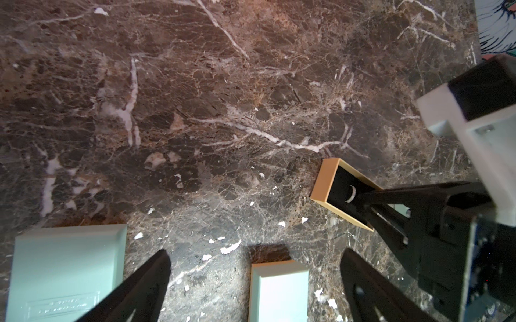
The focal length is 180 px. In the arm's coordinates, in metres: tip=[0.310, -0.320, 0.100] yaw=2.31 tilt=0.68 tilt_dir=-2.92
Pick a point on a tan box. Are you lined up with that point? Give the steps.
Tan box: at (330, 164)
Going straight down, the gripper lands at: (220, 222)
Error right in the image ≈ 0.122 m
Error up in the image ≈ 0.052 m
Image right, in the arm's axes = (cos(yaw), sin(yaw)) = (cos(2.31), sin(2.31)) = (-0.674, 0.739)
Image up, in the arm's axes = (-sin(yaw), cos(yaw)) = (-0.739, -0.674)
Move = error right × image right + error up × image up = 0.122 × (-0.674, 0.739) + 0.052 × (-0.739, -0.674) = (-0.121, 0.055) m
Target = tip + move = (0.310, -0.320) + (-0.121, 0.055) = (0.189, -0.265) m
Length of the move = √((-0.121)² + 0.055²) = 0.133 m
Lined up (within 0.02 m)? 0.133 ≥ 0.02, so no
